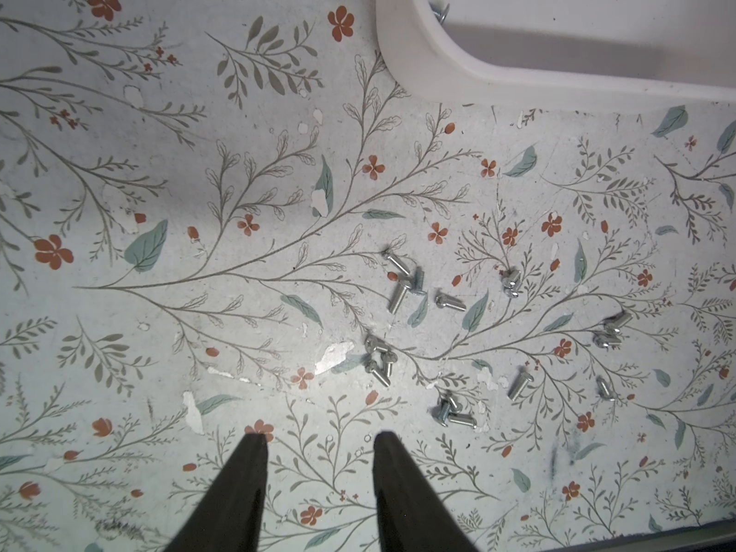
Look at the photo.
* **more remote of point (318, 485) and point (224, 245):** Point (318, 485).
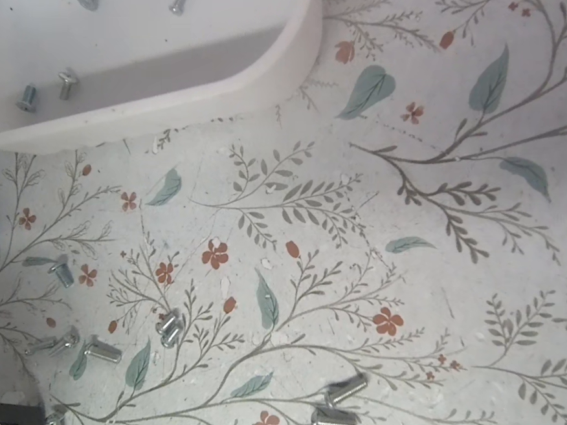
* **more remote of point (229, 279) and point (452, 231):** Point (229, 279).
